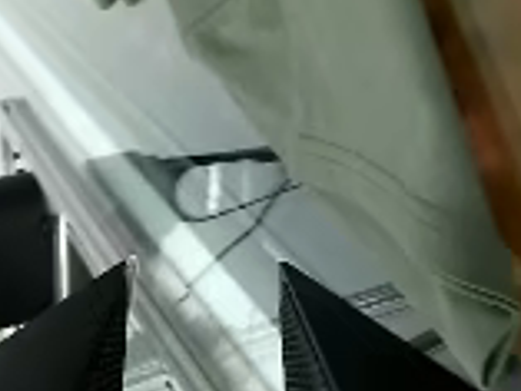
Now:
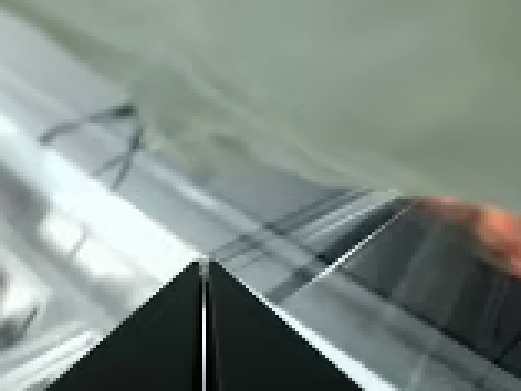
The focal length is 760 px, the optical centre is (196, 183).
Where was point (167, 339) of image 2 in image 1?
on the gripper
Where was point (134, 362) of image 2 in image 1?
on the gripper
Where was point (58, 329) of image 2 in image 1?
[146, 364]
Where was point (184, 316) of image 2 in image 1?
on the gripper
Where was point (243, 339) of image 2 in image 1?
on the gripper
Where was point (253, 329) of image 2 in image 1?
on the gripper
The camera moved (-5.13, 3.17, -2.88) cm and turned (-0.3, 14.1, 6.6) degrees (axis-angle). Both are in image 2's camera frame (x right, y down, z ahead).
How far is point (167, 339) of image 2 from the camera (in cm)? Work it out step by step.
Match in image 1: it moves with the camera, so can't triangulate
Depth ≈ 14.8 cm
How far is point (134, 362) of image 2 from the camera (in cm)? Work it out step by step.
Match in image 1: it moves with the camera, so can't triangulate
Depth ≈ 13.7 cm
